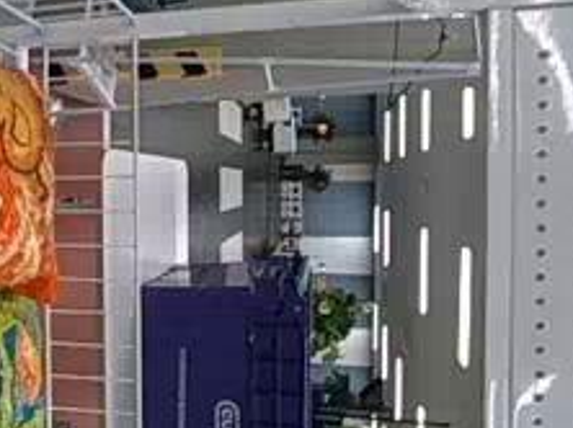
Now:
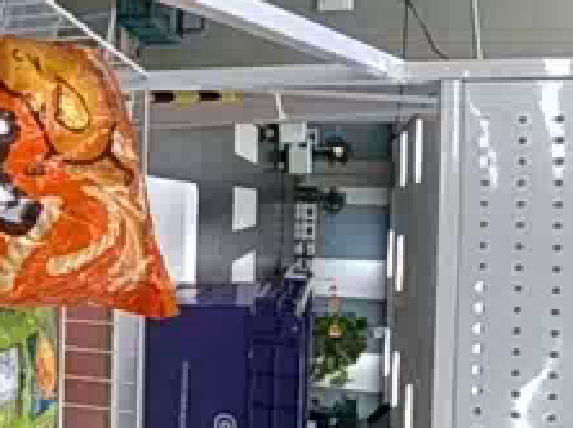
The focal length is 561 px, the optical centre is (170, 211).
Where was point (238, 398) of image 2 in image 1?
[240, 384]
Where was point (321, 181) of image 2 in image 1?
[306, 159]
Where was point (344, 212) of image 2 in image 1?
[330, 190]
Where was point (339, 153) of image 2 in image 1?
[323, 130]
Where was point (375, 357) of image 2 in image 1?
[364, 331]
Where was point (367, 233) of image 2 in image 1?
[352, 210]
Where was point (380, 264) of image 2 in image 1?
[366, 240]
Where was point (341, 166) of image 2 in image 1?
[326, 143]
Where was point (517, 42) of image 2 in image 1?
hidden
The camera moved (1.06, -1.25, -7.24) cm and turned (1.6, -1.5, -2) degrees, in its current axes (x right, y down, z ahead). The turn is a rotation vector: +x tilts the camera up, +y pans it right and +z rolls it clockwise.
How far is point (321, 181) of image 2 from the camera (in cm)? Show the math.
Match in image 1: (306, 159)
Lens distortion: small
Without the rotation = (306, 159) rotated by (-1.6, 1.5, 2) degrees = (323, 180)
Disparity in x = 323 − 321 = 2 px, too small to triangulate
Estimated depth ≈ 826.4 cm
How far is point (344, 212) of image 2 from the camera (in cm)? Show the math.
Match in image 1: (330, 190)
Lens distortion: small
Without the rotation = (330, 190) rotated by (-1.6, 1.5, 2) degrees = (346, 211)
Disparity in x = 346 − 344 = 2 px, too small to triangulate
Estimated depth ≈ 794.7 cm
